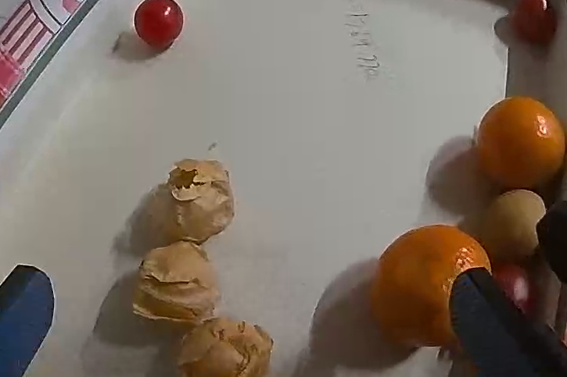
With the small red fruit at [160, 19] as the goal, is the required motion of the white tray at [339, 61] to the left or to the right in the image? Left.
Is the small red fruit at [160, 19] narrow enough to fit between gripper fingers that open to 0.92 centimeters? Nope.
